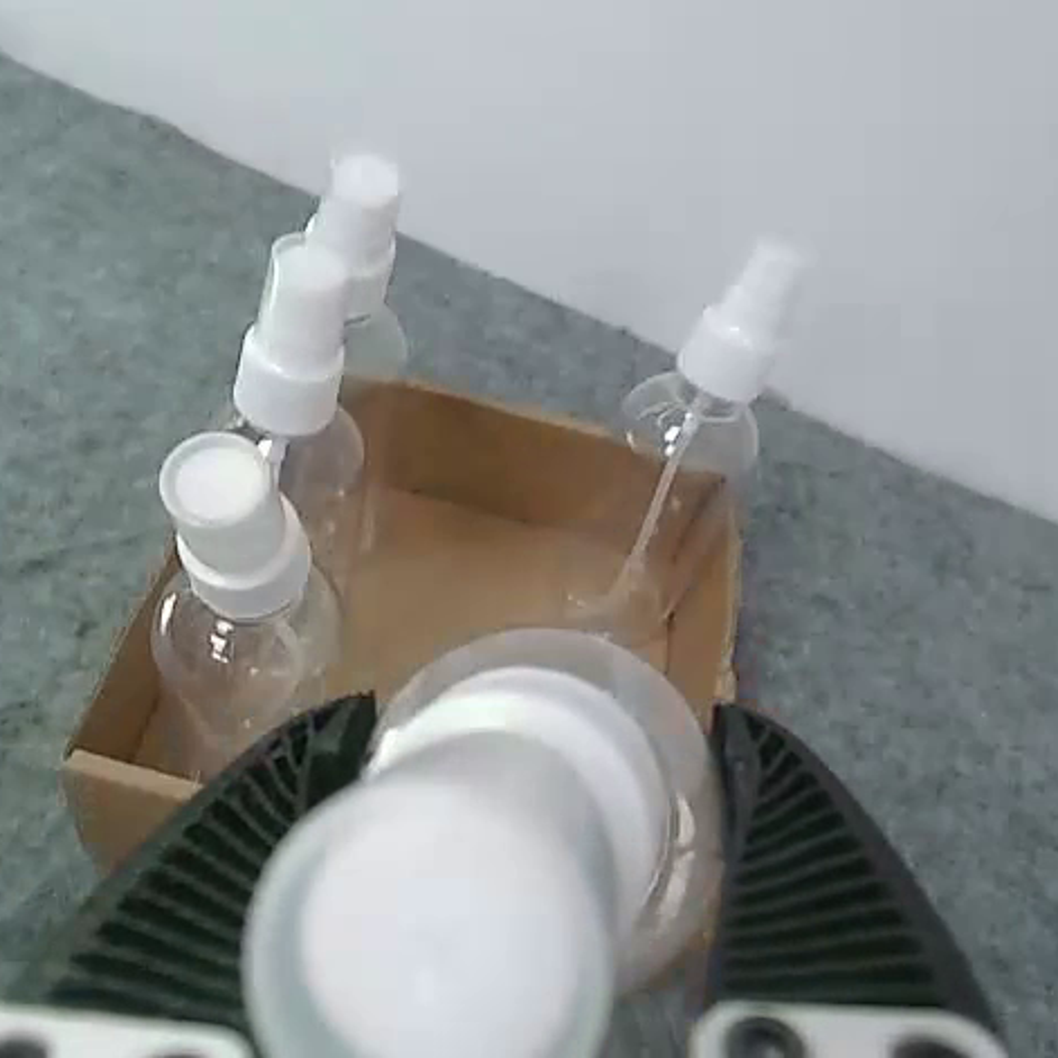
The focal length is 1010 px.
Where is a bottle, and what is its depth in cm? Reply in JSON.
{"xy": [248, 618], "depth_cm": 20.8}
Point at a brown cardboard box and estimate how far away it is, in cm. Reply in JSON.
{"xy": [488, 495], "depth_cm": 37.6}
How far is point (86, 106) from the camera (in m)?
0.496
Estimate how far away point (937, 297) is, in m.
0.415
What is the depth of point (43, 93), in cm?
49.5
